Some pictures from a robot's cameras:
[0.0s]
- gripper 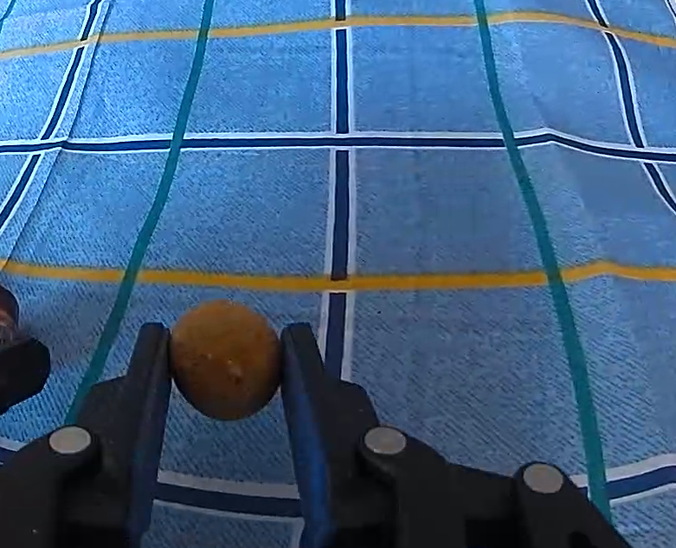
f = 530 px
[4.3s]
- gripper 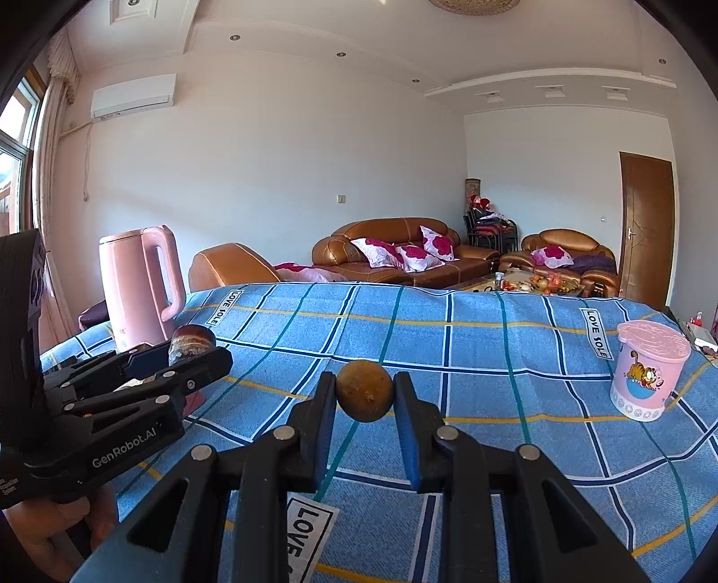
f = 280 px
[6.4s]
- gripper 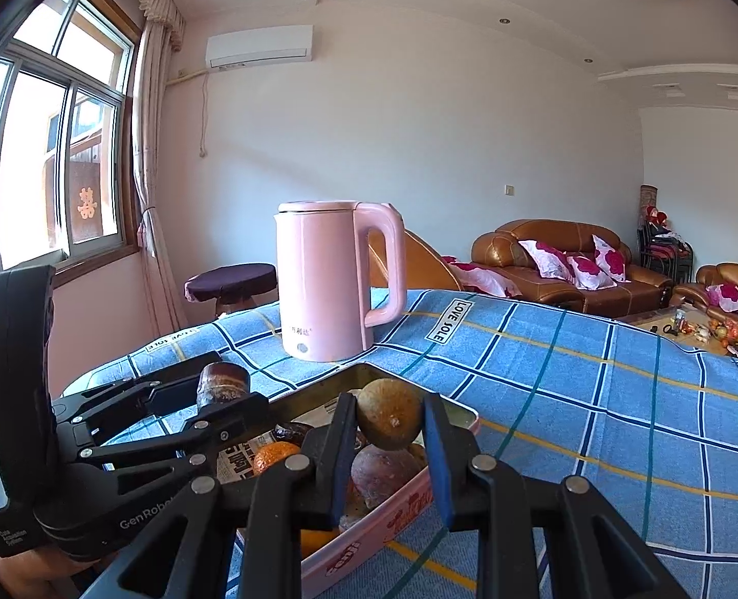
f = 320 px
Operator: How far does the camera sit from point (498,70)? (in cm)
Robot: ~217.5 centimetres
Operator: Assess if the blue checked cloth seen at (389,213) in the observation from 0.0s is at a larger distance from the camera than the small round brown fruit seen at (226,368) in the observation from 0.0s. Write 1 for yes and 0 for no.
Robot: 1
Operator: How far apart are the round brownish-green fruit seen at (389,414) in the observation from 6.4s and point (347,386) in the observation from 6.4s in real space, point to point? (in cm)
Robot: ~22.9 centimetres
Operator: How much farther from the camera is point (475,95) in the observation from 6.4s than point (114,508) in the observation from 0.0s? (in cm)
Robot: 215.5 centimetres
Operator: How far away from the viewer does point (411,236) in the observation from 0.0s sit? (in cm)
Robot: ~20.0 centimetres
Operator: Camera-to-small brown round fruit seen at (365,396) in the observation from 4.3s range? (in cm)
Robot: ~10.9 centimetres
